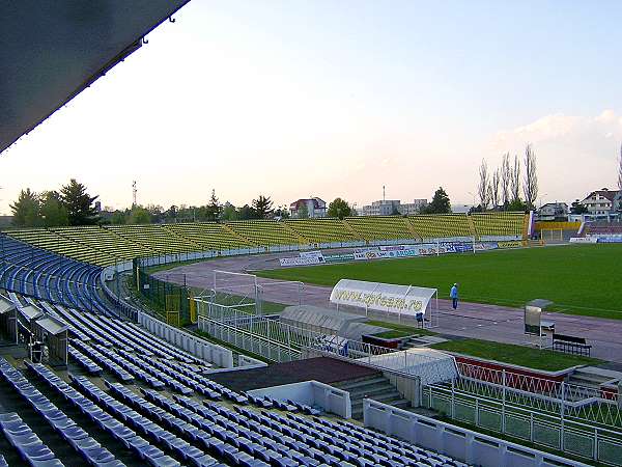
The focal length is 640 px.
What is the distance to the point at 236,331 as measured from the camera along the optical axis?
79.3 ft

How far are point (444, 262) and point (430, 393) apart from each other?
40477 mm

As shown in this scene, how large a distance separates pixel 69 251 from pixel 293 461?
1981 inches

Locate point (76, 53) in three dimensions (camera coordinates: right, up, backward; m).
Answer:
(-2.98, 2.28, -8.05)

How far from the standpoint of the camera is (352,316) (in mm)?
24719

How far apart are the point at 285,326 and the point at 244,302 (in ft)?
26.5

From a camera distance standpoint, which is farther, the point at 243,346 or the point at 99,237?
the point at 99,237

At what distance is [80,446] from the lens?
882 centimetres

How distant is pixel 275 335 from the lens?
25109mm

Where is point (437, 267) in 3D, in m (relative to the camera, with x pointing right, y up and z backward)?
(10.23, -2.72, -51.22)

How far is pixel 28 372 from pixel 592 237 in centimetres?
7522

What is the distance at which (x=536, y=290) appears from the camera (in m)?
36.7

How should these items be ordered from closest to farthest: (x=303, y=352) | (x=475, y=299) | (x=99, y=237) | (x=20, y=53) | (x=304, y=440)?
(x=20, y=53), (x=304, y=440), (x=303, y=352), (x=475, y=299), (x=99, y=237)

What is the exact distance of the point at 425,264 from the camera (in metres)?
54.4

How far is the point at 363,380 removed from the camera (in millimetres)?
16844

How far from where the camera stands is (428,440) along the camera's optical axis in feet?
43.0

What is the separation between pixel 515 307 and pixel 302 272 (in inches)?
894

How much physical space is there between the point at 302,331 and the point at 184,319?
726cm

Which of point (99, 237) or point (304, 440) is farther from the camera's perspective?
point (99, 237)

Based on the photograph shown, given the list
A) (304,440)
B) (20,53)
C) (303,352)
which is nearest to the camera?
(20,53)

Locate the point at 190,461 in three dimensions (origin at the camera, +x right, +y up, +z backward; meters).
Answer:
(-1.67, -3.14, -8.78)

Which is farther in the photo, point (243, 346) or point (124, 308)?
point (124, 308)

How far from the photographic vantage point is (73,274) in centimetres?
4038
